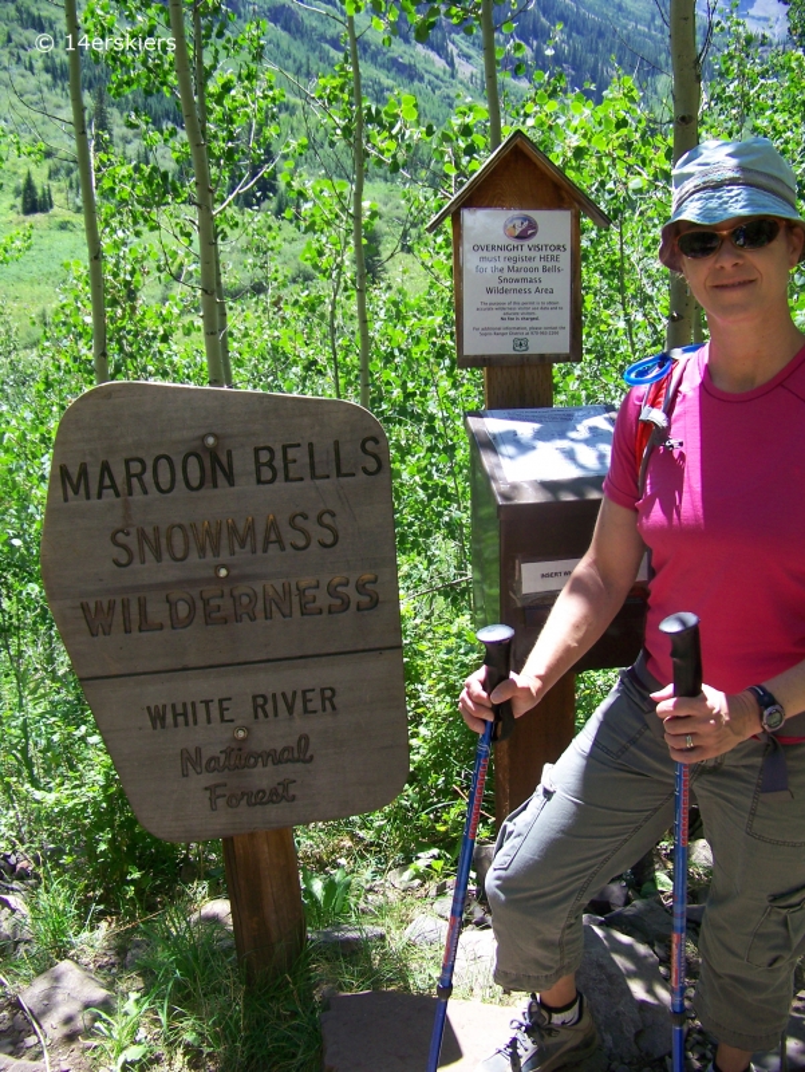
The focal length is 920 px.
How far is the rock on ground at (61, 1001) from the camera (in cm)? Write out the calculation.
Edges: (46, 1039), (112, 994)
True span: about 23.1 cm
Span in the image = sqrt((112 - 46)^2 + (1039 - 994)^2) = 80 px
Depth = focal length * true span / span in the image = 920 * 23.1 / 80 = 265.6 cm
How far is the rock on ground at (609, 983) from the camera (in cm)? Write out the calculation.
Edges: (586, 923), (624, 1059)
True span: about 39.1 cm
Span in the image = sqrt((624 - 586)^2 + (1059 - 923)^2) = 141 px
Depth = focal length * true span / span in the image = 920 * 39.1 / 141 = 255.1 cm
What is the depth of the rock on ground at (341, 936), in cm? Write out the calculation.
Edges: (307, 938), (385, 938)
True span: about 24.1 cm
Span in the image = 385 - 307 = 78 px
Depth = focal length * true span / span in the image = 920 * 24.1 / 78 = 284.3 cm
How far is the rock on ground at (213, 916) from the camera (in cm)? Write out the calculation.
Edges: (189, 918), (232, 918)
True span: about 14.4 cm
Span in the image = 232 - 189 = 43 px
Depth = focal length * true span / span in the image = 920 * 14.4 / 43 = 308.1 cm
